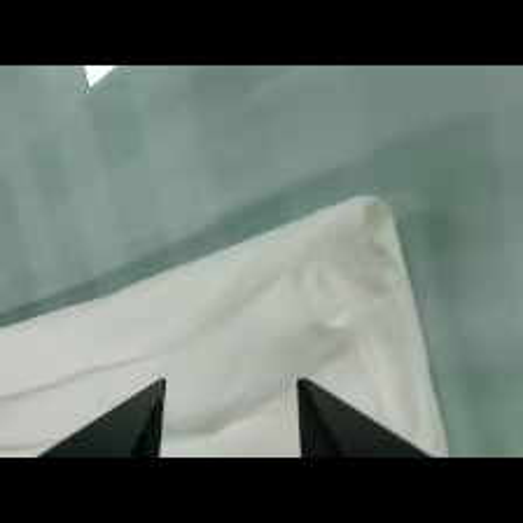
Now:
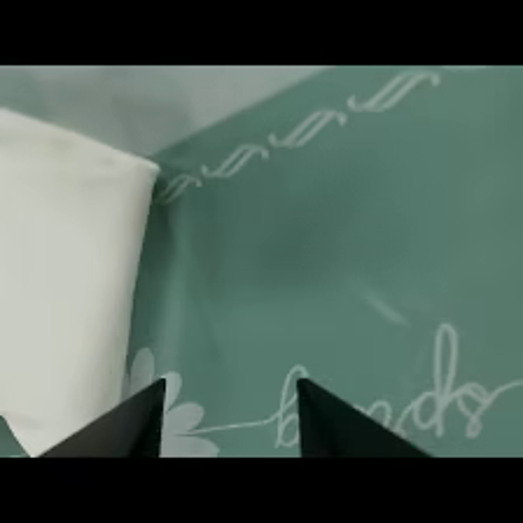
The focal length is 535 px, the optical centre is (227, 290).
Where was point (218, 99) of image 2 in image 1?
out of view
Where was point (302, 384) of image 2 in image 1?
on the gripper
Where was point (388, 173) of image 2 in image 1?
out of view
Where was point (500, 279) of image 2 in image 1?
out of view
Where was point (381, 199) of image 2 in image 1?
out of view
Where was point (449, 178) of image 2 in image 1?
out of view
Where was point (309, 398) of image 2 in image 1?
on the gripper
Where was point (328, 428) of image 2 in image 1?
on the gripper
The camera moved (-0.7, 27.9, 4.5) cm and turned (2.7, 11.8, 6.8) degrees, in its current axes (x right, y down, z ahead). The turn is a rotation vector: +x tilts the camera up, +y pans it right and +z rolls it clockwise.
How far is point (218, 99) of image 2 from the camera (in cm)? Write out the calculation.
Match in image 1: out of view, so can't triangulate
Depth by eye: about 23.8 cm
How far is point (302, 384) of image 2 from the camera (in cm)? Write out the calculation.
Match in image 1: it moves with the camera, so can't triangulate
Depth by eye: about 19.0 cm
